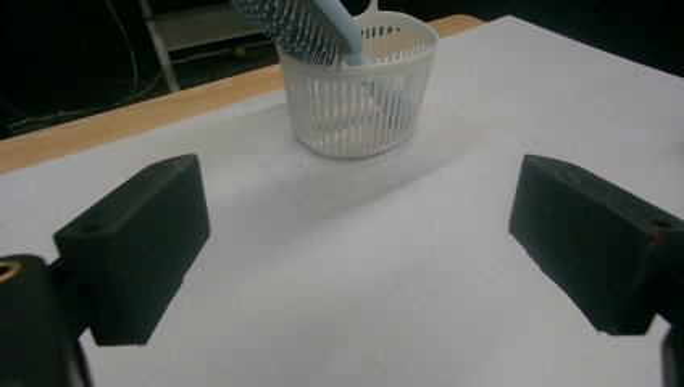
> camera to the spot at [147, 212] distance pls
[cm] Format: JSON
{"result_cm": 6.9}
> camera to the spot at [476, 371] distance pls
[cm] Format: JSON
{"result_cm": 19.6}
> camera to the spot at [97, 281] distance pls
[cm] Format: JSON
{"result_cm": 6.1}
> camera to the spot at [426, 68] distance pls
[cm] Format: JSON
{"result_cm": 28.9}
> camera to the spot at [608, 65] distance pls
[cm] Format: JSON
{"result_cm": 46.5}
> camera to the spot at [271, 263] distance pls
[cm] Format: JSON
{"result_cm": 24.4}
